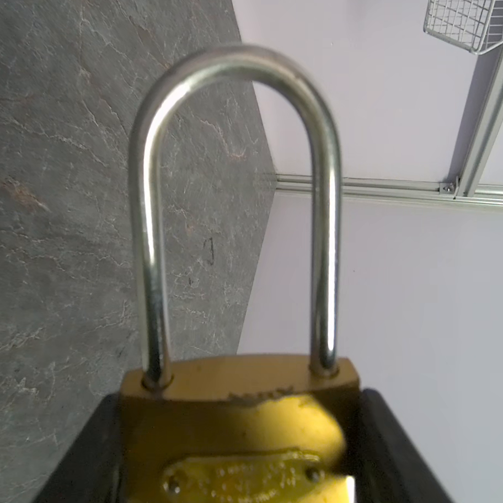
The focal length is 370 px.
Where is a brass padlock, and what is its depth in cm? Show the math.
Location: (238, 461)
Opposite edges: (138, 293), (336, 293)
Apparent size = 336 - 138 = 198 px
True size ≈ 4.5 cm
Depth = focal length · true size / apparent size = 370 · 4.5 / 198 = 8.4 cm
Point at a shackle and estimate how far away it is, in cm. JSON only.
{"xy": [234, 62], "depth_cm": 7.4}
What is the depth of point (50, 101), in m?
0.263
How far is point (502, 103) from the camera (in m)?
0.571
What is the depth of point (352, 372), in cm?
8.8
